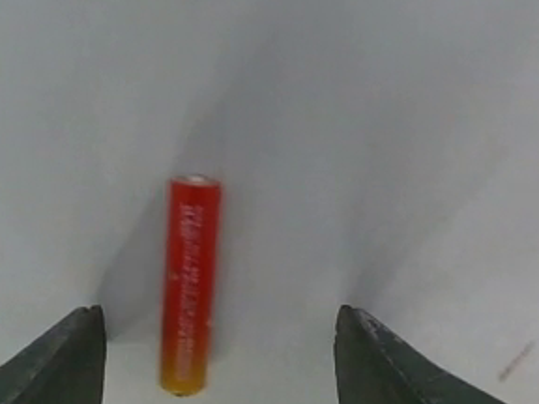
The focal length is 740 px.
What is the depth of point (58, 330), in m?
0.128
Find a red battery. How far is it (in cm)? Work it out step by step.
Position in the image: (191, 234)
Endpoints: (179, 393), (196, 177)
Apparent size = √((196 - 179)² + (393 - 177)²) = 217 px
Real size ≈ 4.6 cm
Depth = focal length · real size / apparent size = 740 · 4.6 / 217 = 15.7 cm
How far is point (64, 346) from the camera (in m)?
0.117
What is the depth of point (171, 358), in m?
0.151
